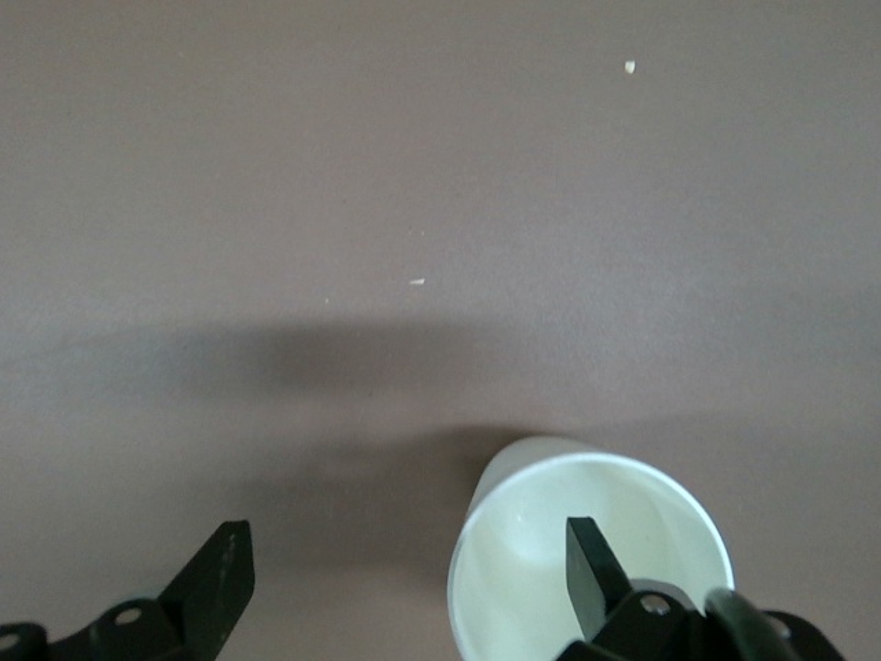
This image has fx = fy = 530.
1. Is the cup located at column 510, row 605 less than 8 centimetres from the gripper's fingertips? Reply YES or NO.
YES.
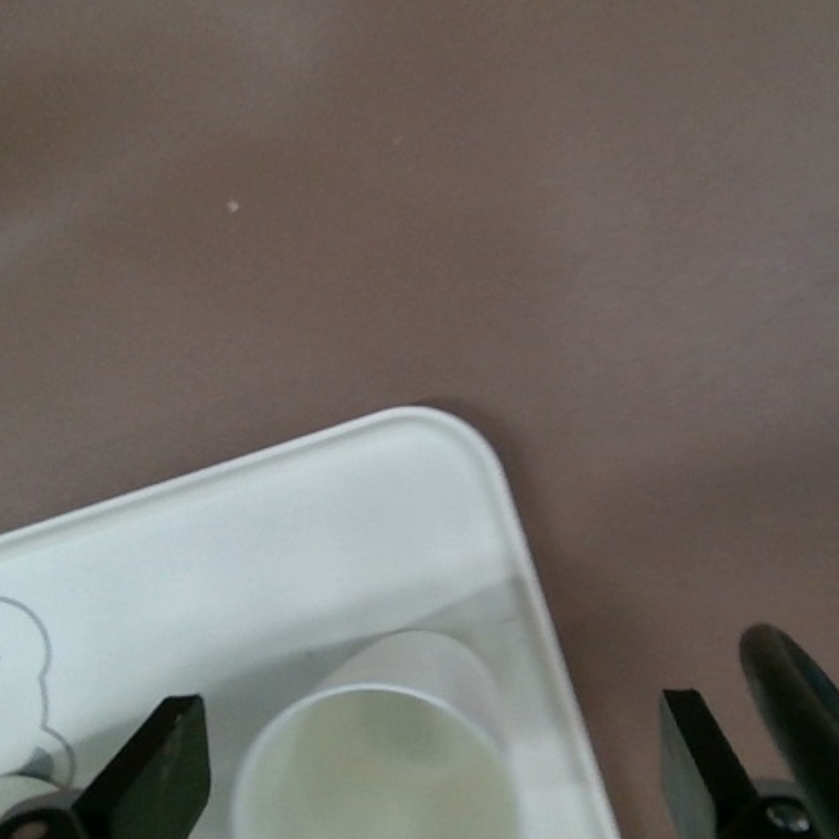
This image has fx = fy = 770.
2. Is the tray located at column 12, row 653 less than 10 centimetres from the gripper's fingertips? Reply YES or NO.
NO.
